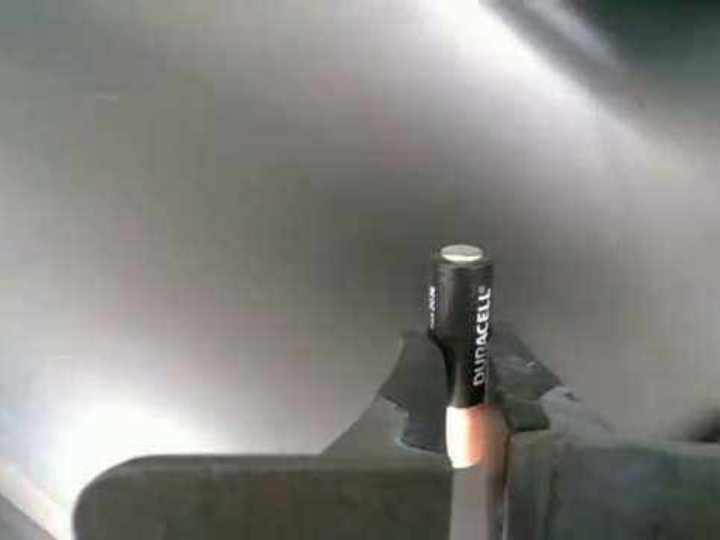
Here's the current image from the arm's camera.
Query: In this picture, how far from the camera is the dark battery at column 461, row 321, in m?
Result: The dark battery at column 461, row 321 sits about 0.096 metres away.
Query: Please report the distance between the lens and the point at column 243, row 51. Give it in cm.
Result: I'd estimate 18.2 centimetres.
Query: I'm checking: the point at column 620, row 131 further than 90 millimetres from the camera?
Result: Yes.
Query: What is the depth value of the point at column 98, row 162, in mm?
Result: The depth is 206 millimetres.
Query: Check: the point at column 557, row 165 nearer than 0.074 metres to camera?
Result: No.
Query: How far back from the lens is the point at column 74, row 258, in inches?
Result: Estimated at 8.7 inches.
